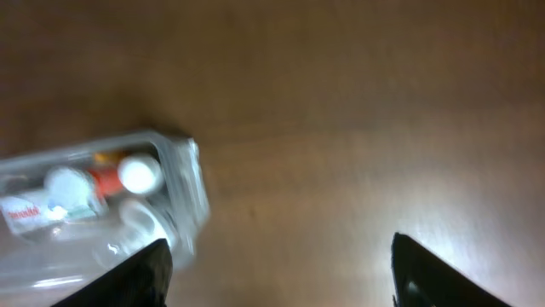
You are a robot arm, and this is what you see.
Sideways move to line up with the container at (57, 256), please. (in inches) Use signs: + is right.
-12.0

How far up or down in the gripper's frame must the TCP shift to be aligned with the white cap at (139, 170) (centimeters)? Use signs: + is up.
-4.0

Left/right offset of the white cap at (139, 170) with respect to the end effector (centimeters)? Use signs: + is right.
-11.2

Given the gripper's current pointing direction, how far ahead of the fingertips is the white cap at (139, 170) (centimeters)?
13.4

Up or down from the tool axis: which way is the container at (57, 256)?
down

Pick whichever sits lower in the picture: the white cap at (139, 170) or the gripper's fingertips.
the gripper's fingertips

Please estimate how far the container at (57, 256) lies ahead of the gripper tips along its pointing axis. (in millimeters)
219

